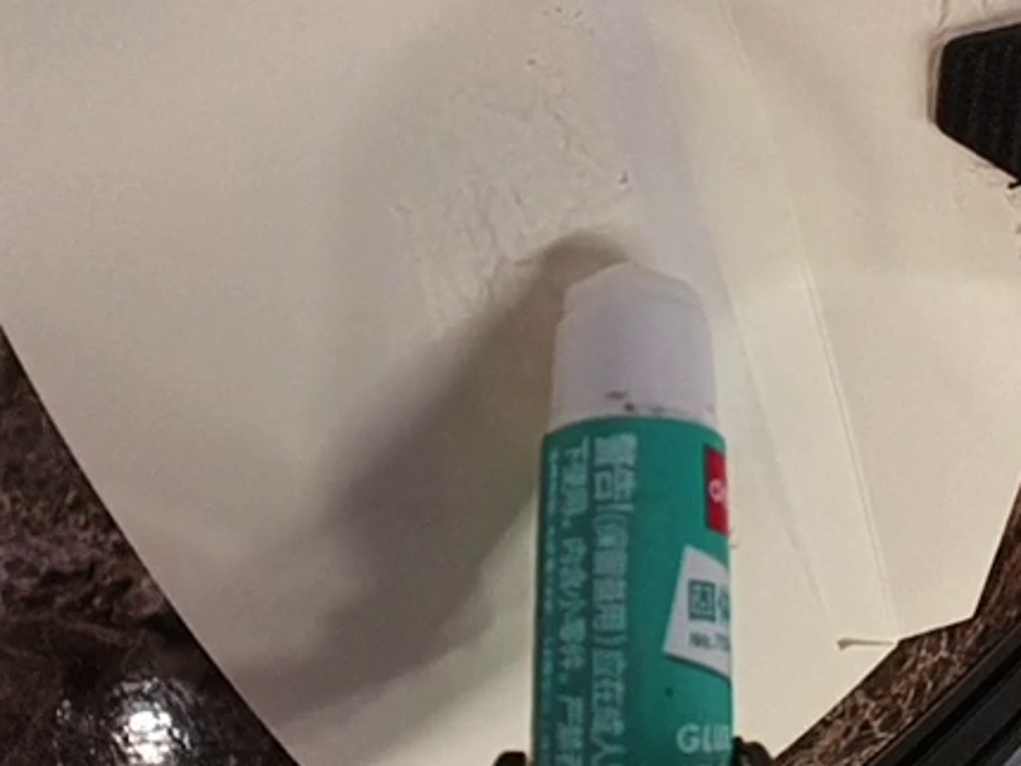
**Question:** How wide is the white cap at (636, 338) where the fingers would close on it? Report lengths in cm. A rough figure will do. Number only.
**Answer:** 2

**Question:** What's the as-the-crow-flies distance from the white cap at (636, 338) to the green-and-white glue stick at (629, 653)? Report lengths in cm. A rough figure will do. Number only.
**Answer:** 3

